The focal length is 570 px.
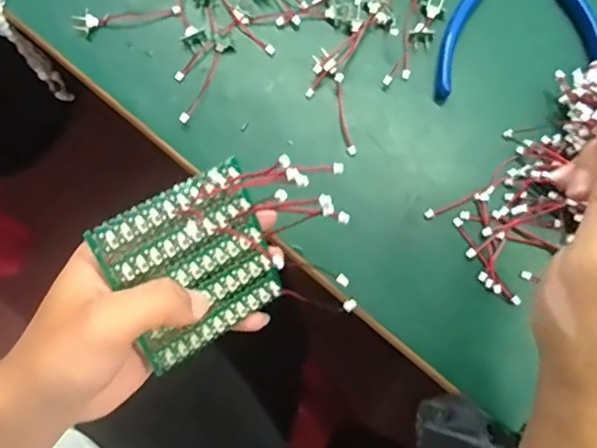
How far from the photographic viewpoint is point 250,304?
31.6 cm

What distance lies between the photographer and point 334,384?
1.856ft

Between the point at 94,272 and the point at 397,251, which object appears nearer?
the point at 94,272

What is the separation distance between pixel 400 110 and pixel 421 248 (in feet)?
0.28

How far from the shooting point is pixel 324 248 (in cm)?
34.0

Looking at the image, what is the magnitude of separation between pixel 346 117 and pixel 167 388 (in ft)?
1.00

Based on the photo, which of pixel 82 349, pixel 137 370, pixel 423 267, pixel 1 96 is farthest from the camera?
pixel 1 96

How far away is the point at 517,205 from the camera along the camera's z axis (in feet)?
1.08

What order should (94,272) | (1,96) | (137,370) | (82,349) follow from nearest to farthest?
1. (82,349)
2. (94,272)
3. (137,370)
4. (1,96)

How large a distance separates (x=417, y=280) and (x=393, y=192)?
0.177ft

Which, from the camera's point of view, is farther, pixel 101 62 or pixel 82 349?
pixel 101 62

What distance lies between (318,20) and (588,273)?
0.760 feet

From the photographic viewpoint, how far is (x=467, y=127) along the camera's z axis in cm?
34.7

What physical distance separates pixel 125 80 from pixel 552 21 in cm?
27.2

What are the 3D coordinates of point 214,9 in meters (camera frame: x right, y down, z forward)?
(-0.053, -0.135, 0.361)

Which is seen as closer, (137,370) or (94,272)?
(94,272)

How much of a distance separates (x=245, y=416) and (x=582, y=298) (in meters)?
0.37

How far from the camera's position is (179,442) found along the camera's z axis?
0.50 meters

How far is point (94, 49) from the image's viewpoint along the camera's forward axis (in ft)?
1.18

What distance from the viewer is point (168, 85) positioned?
0.35m

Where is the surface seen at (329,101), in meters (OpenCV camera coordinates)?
(0.019, -0.074, 0.348)

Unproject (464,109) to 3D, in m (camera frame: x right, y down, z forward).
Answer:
(0.102, -0.070, 0.351)

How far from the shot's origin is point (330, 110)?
1.140 feet
